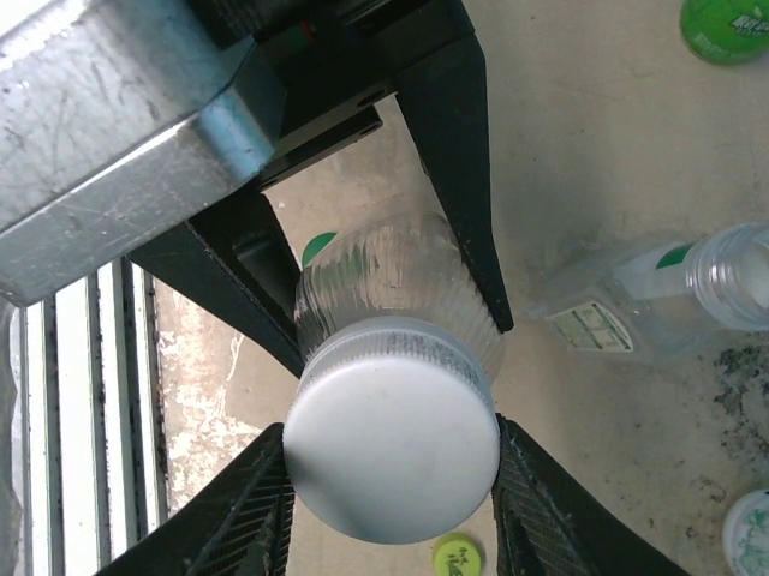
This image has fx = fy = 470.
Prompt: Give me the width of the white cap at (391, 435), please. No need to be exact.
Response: around 0.04 metres

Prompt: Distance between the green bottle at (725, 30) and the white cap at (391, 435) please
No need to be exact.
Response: around 0.39 metres

